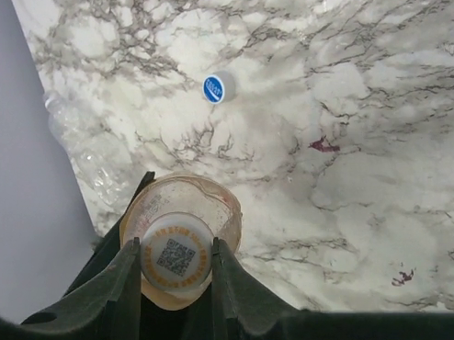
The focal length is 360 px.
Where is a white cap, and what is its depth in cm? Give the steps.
Location: (175, 252)
Edges: (176, 212), (176, 291)
Size in pixels = 291 - 212 = 79 px
Physical size ≈ 3.1 cm
Depth = focal length · physical size / size in pixels = 360 · 3.1 / 79 = 14.1 cm
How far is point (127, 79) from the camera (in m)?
0.464
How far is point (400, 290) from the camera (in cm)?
31.8
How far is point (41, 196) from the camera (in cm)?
70.7
